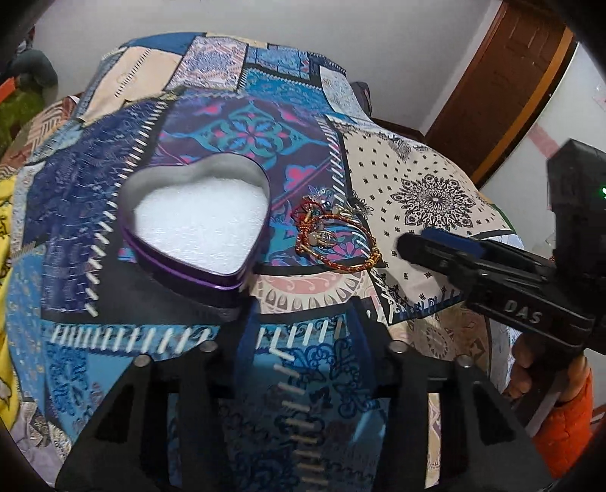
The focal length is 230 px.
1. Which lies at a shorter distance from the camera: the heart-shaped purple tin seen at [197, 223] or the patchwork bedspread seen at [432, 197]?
The heart-shaped purple tin is closest.
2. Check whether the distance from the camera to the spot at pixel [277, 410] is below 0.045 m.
No
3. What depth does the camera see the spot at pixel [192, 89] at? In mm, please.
It's roughly 243 mm from the lens.
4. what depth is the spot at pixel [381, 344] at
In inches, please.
3.2 in, roughly.
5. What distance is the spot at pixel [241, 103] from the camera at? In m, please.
0.232 m.
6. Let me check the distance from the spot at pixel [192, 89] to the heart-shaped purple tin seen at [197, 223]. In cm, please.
About 25.7 cm, straight-line.
